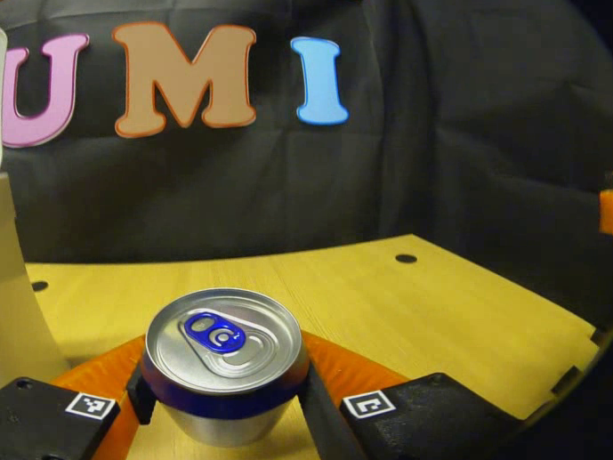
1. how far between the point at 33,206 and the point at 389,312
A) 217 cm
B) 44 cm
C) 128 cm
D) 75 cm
D
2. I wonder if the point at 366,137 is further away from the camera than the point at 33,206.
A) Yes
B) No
A
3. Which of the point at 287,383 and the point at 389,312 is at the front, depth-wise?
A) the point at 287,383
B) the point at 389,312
A
